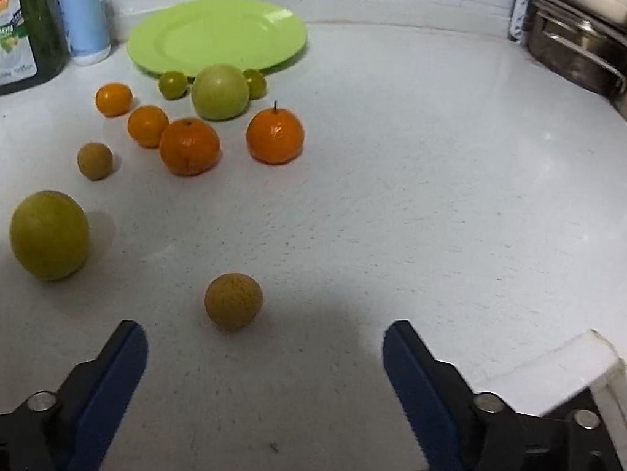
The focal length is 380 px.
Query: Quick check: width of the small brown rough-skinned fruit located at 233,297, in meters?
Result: 0.027
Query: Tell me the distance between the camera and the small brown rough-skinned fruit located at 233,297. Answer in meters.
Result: 0.170
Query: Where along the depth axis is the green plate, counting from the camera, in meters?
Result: 0.449
